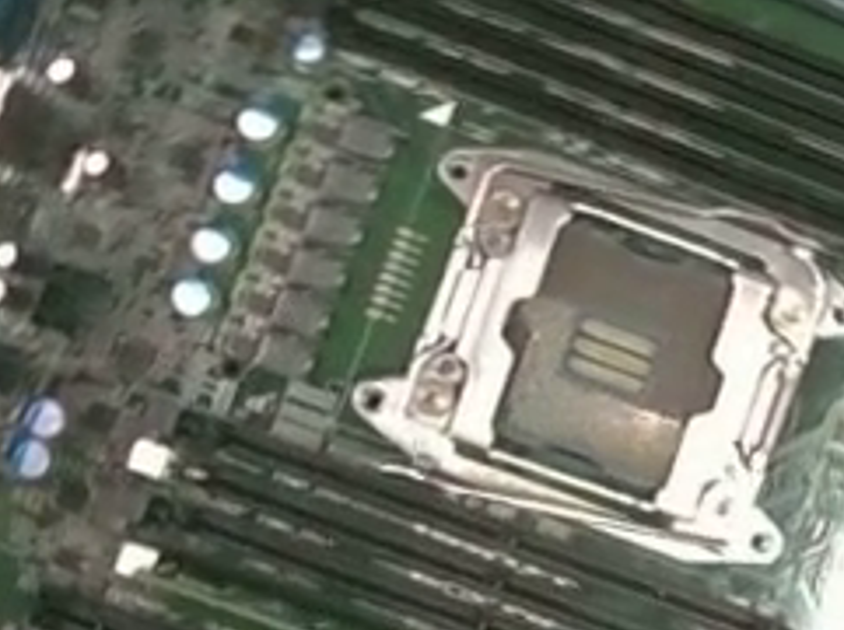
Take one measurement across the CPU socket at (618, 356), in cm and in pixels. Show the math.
Physical span: about 8.3 cm
Opposite edges: (439, 297), (784, 412)
Apparent span = sqrt((784 - 439)^2 + (412 - 297)^2) = 364 px
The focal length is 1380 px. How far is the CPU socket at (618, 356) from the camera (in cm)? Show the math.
Depth = focal length * physical span / apparent span = 1380 * 8.3 / 364 = 31.5 cm
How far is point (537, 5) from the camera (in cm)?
31.4
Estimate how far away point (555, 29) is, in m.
0.32
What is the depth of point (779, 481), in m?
0.32
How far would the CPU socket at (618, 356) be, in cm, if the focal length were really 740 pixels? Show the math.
Depth = focal length * physical span / apparent span = 740 * 8.3 / 364 = 16.9 cm
